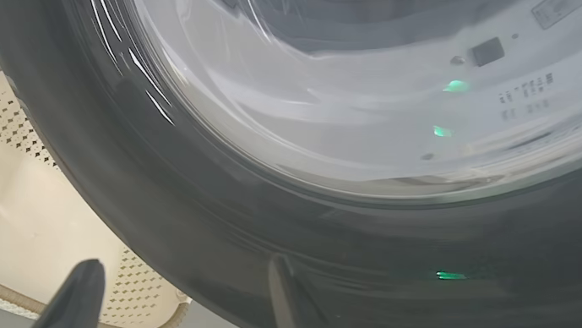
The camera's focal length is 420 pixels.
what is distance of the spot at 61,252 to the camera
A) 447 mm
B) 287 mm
A
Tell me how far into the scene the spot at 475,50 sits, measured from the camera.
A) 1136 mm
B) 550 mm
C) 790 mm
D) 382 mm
D
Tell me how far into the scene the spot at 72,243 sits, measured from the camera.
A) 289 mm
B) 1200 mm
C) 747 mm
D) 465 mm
D
